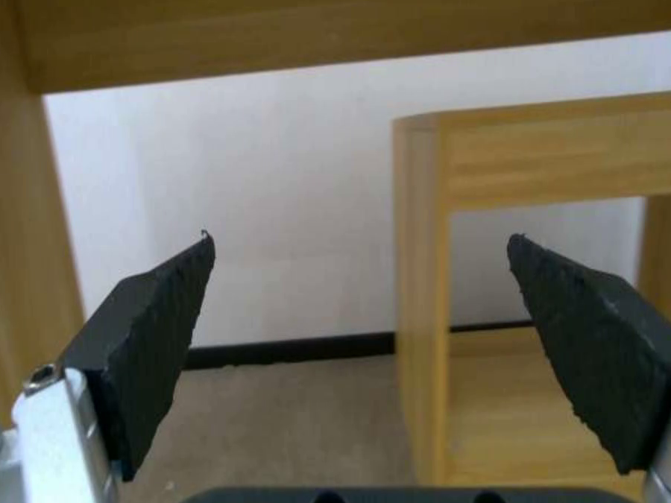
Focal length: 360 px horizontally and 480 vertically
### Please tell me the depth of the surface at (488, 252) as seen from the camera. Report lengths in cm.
Around 90.3 centimetres.

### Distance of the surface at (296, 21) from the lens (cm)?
Roughly 57.3 centimetres from the viewpoint.

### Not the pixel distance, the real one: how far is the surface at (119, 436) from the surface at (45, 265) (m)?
Around 0.691 metres.

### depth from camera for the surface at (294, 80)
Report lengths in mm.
Depth: 841 millimetres.

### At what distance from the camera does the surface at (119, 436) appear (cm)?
Its depth is about 7.5 centimetres.

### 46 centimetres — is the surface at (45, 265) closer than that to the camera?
no

